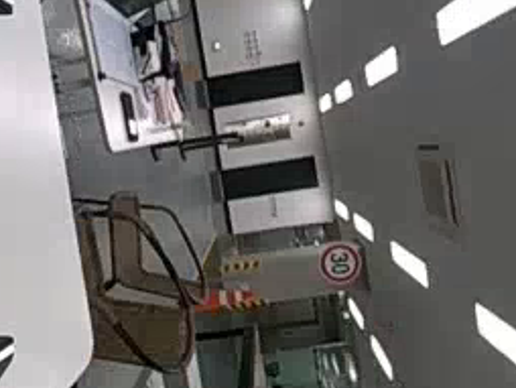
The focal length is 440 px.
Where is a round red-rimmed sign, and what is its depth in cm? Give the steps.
Location: (340, 265)
Edge pixels: (319, 264), (360, 264)
Apparent size = 360 - 319 = 41 px
True size ≈ 44.1 cm
Distance = focal length × true size / apparent size = 440 × 44.1 / 41 = 473.3 cm
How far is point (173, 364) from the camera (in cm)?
146.9
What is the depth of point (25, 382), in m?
0.475
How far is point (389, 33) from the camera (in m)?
4.782
